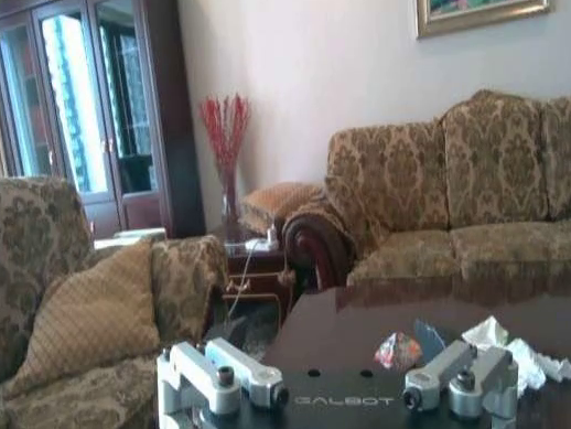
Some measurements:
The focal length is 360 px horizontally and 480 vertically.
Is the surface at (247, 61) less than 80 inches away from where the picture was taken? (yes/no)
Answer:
no
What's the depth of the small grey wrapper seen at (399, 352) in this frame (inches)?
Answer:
30.5 inches
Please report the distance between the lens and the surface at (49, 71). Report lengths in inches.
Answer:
112.4 inches
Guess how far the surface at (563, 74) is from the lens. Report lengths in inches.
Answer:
80.7 inches
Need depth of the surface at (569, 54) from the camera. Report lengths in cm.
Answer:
203.0 centimetres
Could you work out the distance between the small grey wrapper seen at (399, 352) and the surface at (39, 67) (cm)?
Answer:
313.7 centimetres
